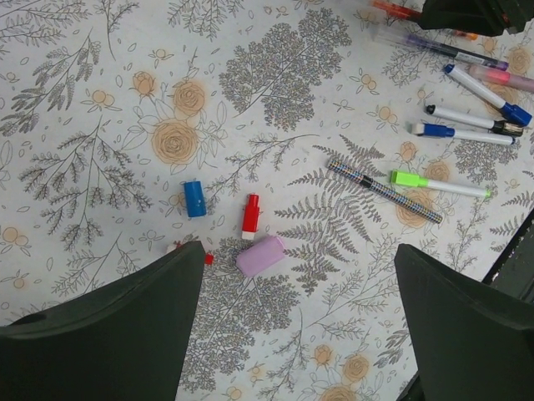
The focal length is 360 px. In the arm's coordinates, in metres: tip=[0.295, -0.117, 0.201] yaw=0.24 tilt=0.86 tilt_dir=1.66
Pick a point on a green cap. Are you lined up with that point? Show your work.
Green cap: pixel (404, 179)
Spot straight below the gripper: (267, 218)
Gap right in the image ≈ 0.130 m
Gap up in the image ≈ 0.038 m
Image right, in the arm's axes = (cos(yaw), sin(yaw)) = (cos(0.24), sin(0.24)) = (0.971, 0.238)
Image up, in the arm's axes = (-sin(yaw), cos(yaw)) = (-0.238, 0.971)
Move = gap right × image right + gap up × image up = 0.130 × (0.971, 0.238) + 0.038 × (-0.238, 0.971) = (0.117, 0.068) m
Goal = tip + move = (0.295, -0.117) + (0.117, 0.068) = (0.412, -0.049) m
Distance to move = √(0.117² + 0.068²) = 0.135 m
Lined up (within 0.02 m)? 0.135 ≥ 0.02, so no
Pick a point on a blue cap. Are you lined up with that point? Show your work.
Blue cap: pixel (193, 187)
Spot straight below the gripper: (267, 218)
Gap right in the image ≈ -0.065 m
Gap up in the image ≈ 0.028 m
Image right, in the arm's axes = (cos(yaw), sin(yaw)) = (cos(0.24), sin(0.24)) = (0.971, 0.238)
Image up, in the arm's axes = (-sin(yaw), cos(yaw)) = (-0.238, 0.971)
Move = gap right × image right + gap up × image up = -0.065 × (0.971, 0.238) + 0.028 × (-0.238, 0.971) = (-0.070, 0.012) m
Goal = tip + move = (0.295, -0.117) + (-0.070, 0.012) = (0.225, -0.105) m
Distance to move = √((-0.070)² + 0.012²) = 0.071 m
Lined up (within 0.02 m)? 0.071 ≥ 0.02, so no
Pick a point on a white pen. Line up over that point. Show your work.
White pen: pixel (511, 112)
Spot straight below the gripper: (267, 218)
Gap right in the image ≈ 0.246 m
Gap up in the image ≈ 0.108 m
Image right, in the arm's axes = (cos(yaw), sin(yaw)) = (cos(0.24), sin(0.24)) = (0.971, 0.238)
Image up, in the arm's axes = (-sin(yaw), cos(yaw)) = (-0.238, 0.971)
Move = gap right × image right + gap up × image up = 0.246 × (0.971, 0.238) + 0.108 × (-0.238, 0.971) = (0.213, 0.163) m
Goal = tip + move = (0.295, -0.117) + (0.213, 0.163) = (0.508, 0.046) m
Distance to move = √(0.213² + 0.163²) = 0.268 m
Lined up before moving (within 0.02 m)? 0.268 ≥ 0.02, so no
